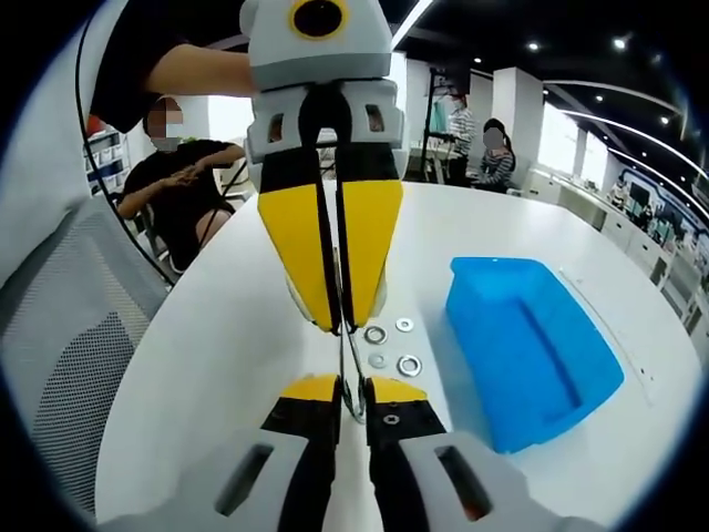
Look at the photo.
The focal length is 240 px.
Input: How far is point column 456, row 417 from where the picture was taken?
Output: Approximately 12.6 cm.
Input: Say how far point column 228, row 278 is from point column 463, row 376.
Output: Approximately 26.0 cm.
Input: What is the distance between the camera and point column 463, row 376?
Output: Approximately 15.4 cm.
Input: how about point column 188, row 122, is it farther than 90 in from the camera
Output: Yes.
